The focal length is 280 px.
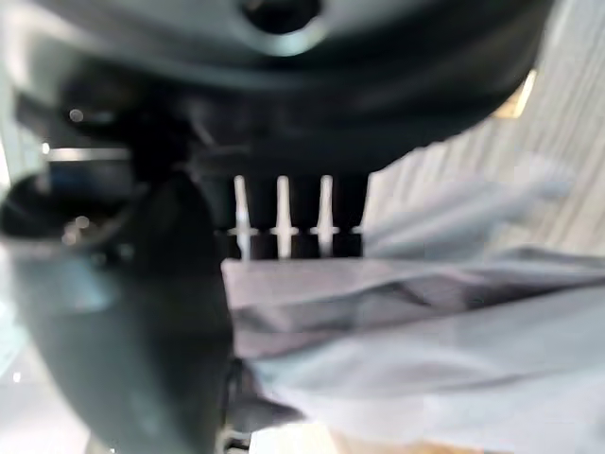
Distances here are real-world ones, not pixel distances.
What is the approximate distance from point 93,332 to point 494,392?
5.42 inches

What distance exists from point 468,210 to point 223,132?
16.3 cm

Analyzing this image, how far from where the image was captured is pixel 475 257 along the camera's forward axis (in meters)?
0.167

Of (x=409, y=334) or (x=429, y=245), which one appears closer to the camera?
(x=409, y=334)

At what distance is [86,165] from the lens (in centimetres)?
5.9

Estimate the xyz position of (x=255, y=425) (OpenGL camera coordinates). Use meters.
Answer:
(-0.019, -0.076, -0.115)

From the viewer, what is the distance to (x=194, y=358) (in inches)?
2.99

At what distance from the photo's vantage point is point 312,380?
112 mm

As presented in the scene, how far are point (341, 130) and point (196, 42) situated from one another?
0.032 meters

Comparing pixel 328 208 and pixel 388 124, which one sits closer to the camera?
pixel 388 124

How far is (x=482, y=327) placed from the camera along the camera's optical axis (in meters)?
0.114

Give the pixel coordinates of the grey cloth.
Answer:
(416, 331)

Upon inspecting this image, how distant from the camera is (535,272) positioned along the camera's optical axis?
12.4cm

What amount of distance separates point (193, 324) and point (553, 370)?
137 mm

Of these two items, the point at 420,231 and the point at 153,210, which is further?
the point at 420,231

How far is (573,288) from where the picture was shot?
0.397 feet

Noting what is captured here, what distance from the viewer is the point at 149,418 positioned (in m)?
0.072

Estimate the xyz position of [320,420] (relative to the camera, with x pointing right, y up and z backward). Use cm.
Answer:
(0.8, -7.3, -11.4)
